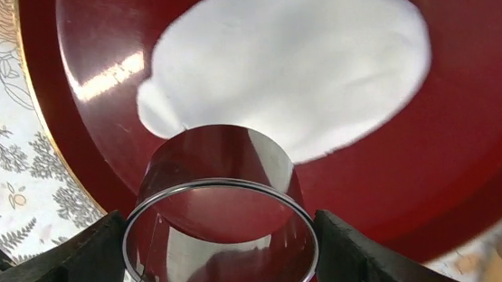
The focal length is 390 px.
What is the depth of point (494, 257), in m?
0.271
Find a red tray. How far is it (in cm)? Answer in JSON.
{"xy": [425, 183], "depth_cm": 25.2}
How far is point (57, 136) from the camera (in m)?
0.201
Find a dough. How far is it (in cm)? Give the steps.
Pixel: (291, 59)
Edge pixels: (161, 38), (418, 86)
Span in pixels = sqrt((418 - 161)^2 + (86 - 38)^2) = 261 px
Physical span ≈ 13.2 cm
Distance = focal length * physical span / span in pixels = 390 * 13.2 / 261 = 19.7 cm
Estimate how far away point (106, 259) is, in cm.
12.0
